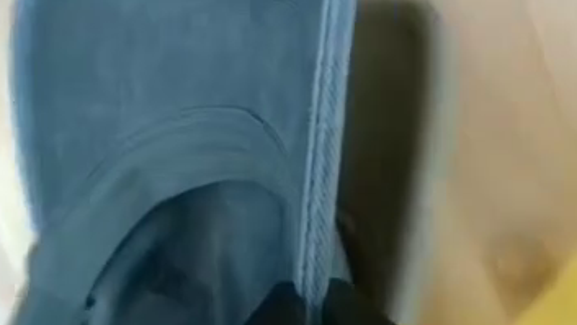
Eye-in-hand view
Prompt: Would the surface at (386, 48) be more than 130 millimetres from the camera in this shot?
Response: yes

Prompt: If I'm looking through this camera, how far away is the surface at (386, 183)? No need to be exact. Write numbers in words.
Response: two hundred nineteen millimetres

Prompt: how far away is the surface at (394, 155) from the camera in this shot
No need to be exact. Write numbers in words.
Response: two hundred seventeen millimetres

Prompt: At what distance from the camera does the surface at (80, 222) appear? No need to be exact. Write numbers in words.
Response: two hundred five millimetres

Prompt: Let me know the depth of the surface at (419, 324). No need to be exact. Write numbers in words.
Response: two hundred twenty-three millimetres

